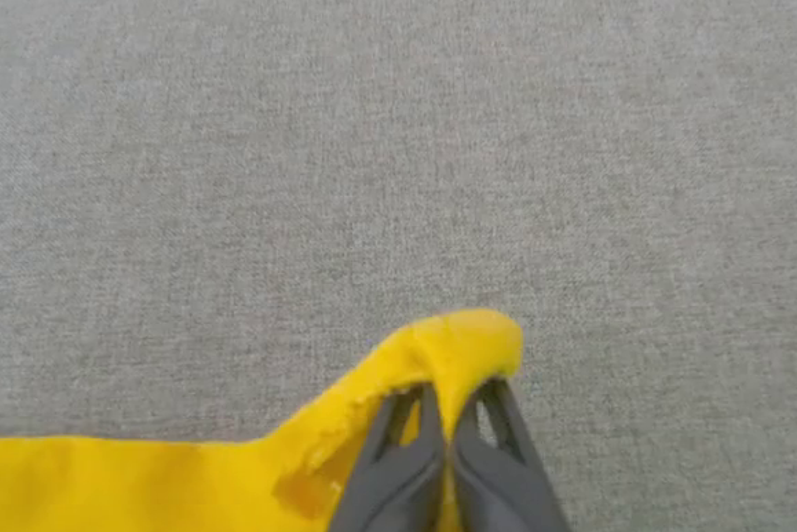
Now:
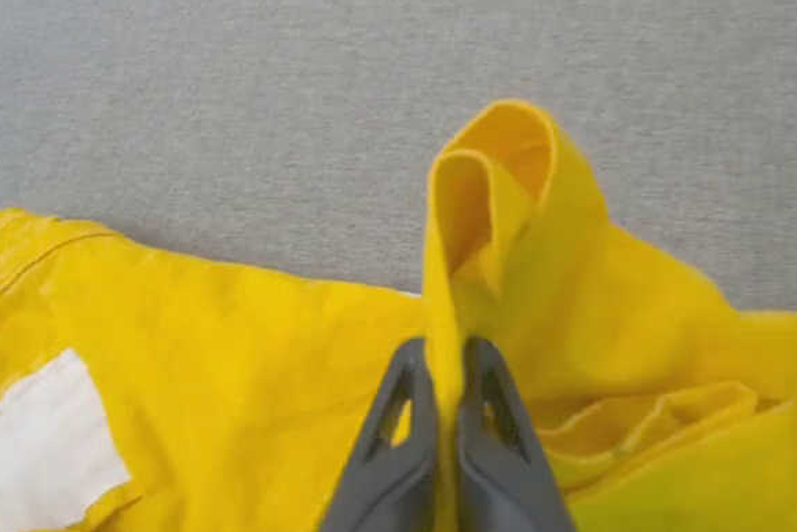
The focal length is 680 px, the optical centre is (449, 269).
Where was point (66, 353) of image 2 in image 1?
out of view
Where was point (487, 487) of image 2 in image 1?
on the gripper
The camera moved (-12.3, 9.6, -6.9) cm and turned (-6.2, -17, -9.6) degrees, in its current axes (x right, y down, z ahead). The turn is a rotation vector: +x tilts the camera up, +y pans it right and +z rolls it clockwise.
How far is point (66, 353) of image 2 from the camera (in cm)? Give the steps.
In image 1: out of view, so can't triangulate
Estimated depth ≈ 24.5 cm
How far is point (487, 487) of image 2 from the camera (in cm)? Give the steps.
In image 1: it moves with the camera, so can't triangulate
Estimated depth ≈ 7.5 cm
